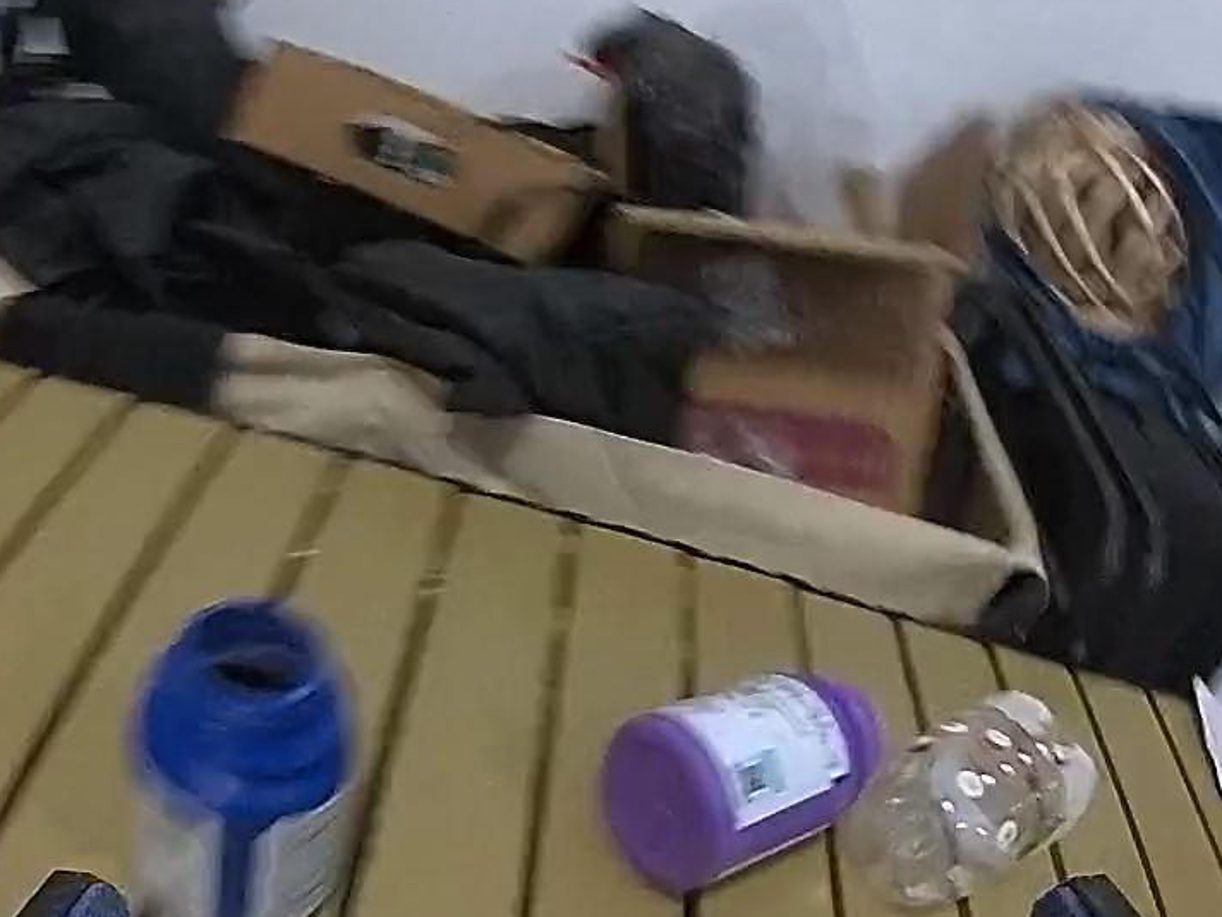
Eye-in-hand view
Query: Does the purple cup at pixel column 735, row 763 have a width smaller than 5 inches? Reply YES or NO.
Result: YES
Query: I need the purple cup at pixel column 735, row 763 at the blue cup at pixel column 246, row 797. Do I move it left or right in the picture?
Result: Left
